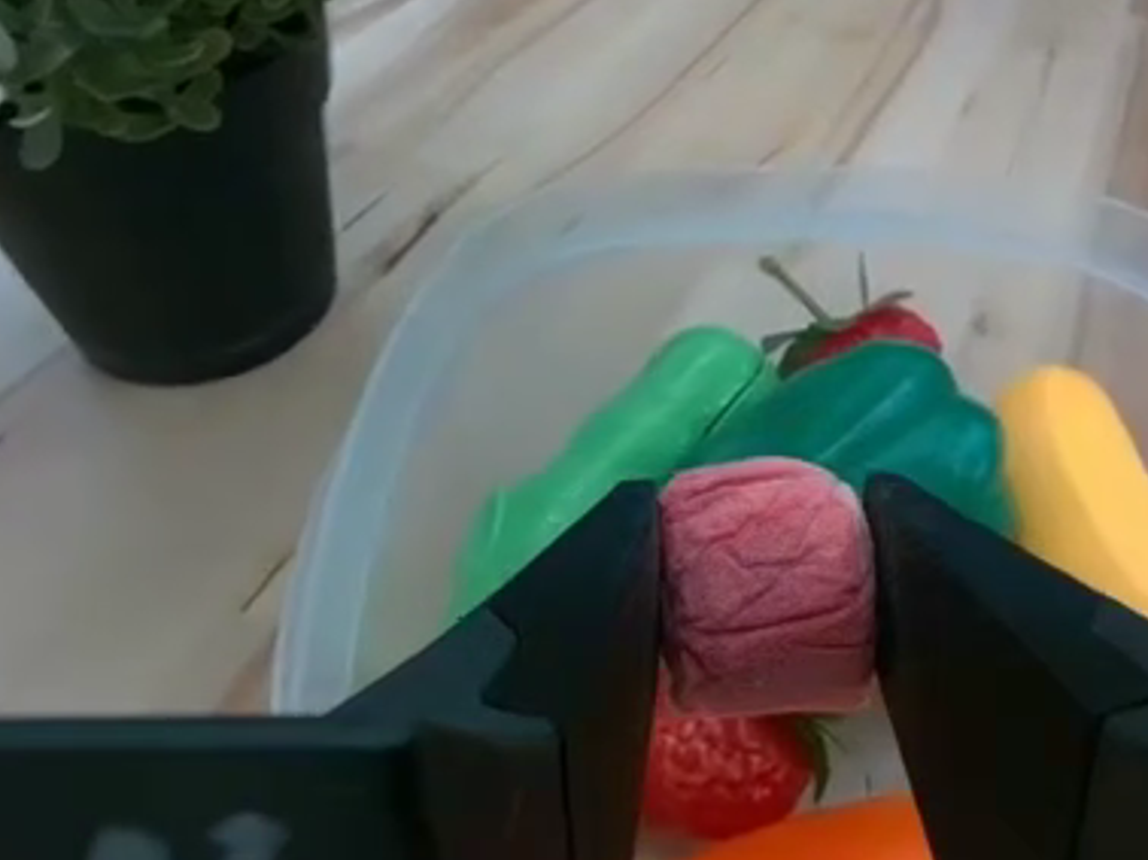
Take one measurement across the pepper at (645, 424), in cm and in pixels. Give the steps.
Physical size ≈ 7.4 cm
Edges: (455, 578), (751, 340)
Size in pixels = √((751 - 455)² + (578 - 340)²) = 380 px
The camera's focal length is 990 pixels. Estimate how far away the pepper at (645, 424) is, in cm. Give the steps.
Depth = focal length · physical size / size in pixels = 990 · 7.4 / 380 = 19.3 cm
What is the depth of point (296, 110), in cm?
21.0
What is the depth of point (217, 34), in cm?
15.0
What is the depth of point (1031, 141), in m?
0.331
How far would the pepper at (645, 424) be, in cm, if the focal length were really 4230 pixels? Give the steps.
Depth = focal length · physical size / size in pixels = 4230 · 7.4 / 380 = 82.4 cm
